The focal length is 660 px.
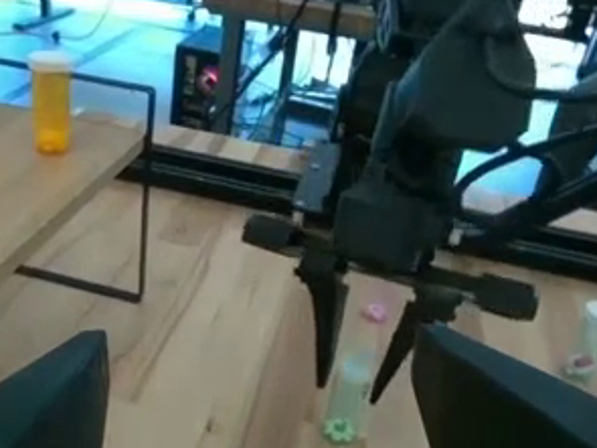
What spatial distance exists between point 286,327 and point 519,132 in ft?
0.862

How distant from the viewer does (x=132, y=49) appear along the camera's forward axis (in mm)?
3758

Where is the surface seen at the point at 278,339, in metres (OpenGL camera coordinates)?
(-0.018, -0.093, -0.529)

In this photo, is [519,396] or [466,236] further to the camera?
[466,236]

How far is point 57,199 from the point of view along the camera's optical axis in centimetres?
36.3

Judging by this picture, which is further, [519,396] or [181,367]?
[181,367]

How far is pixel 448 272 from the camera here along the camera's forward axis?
425 mm

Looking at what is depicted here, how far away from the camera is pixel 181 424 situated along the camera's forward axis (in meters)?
0.428

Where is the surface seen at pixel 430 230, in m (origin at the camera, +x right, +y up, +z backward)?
(0.069, -0.004, -0.369)

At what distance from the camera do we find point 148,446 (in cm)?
40.5

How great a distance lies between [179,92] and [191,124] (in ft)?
0.465

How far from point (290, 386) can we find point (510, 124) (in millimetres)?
242

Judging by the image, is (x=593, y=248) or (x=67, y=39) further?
(x=67, y=39)

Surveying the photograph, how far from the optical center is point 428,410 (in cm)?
10.3

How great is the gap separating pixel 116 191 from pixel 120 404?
323mm

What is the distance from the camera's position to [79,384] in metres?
0.082

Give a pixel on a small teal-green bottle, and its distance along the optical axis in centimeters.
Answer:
[349, 394], 44.8 centimeters

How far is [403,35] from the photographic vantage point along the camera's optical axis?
421 mm
